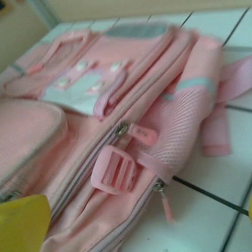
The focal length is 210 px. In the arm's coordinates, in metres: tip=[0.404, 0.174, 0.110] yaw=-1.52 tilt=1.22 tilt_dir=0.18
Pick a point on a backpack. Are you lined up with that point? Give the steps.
Backpack: at (80, 131)
Going straight down, the gripper lands at: (191, 250)
Offset right in the image ~ -0.074 m
Offset up in the image ~ 0.090 m
Image right, in the arm's axes = (cos(yaw), sin(yaw)) = (cos(-1.52), sin(-1.52)) = (0.051, -0.999)
Image up, in the arm's axes = (-sin(yaw), cos(yaw)) = (0.999, 0.051)
Move = offset right * image right + offset up * image up = -0.074 * (0.051, -0.999) + 0.090 * (0.999, 0.051) = (0.086, 0.079) m
Goal = tip + move = (0.404, 0.174) + (0.086, 0.079) = (0.490, 0.253) m
Distance to move = sqrt(0.086**2 + 0.079**2) = 0.117 m
Lined up (within 0.02 m)? 0.117 >= 0.02, so no
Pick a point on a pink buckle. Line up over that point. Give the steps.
Pink buckle: at (114, 168)
Going straight down, the gripper lands at: (191, 250)
Offset right in the image ~ -0.039 m
Offset up in the image ~ 0.047 m
Image right, in the arm's axes = (cos(yaw), sin(yaw)) = (cos(-1.52), sin(-1.52)) = (0.051, -0.999)
Image up, in the arm's axes = (-sin(yaw), cos(yaw)) = (0.999, 0.051)
Move = offset right * image right + offset up * image up = -0.039 * (0.051, -0.999) + 0.047 * (0.999, 0.051) = (0.045, 0.041) m
Goal = tip + move = (0.404, 0.174) + (0.045, 0.041) = (0.449, 0.215) m
Distance to move = sqrt(0.045**2 + 0.041**2) = 0.061 m
Lined up to begin with (within 0.02 m)? 0.061 >= 0.02, so no
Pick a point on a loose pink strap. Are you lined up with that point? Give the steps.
Loose pink strap: at (238, 78)
Going straight down, the gripper lands at: (191, 250)
Offset right in the image ~ 0.081 m
Offset up in the image ~ 0.150 m
Image right, in the arm's axes = (cos(yaw), sin(yaw)) = (cos(-1.52), sin(-1.52)) = (0.051, -0.999)
Image up, in the arm's axes = (-sin(yaw), cos(yaw)) = (0.999, 0.051)
Move = offset right * image right + offset up * image up = 0.081 * (0.051, -0.999) + 0.150 * (0.999, 0.051) = (0.154, -0.073) m
Goal = tip + move = (0.404, 0.174) + (0.154, -0.073) = (0.558, 0.101) m
Distance to move = sqrt(0.154**2 + (-0.073)**2) = 0.170 m
Lined up (within 0.02 m)? 0.170 >= 0.02, so no
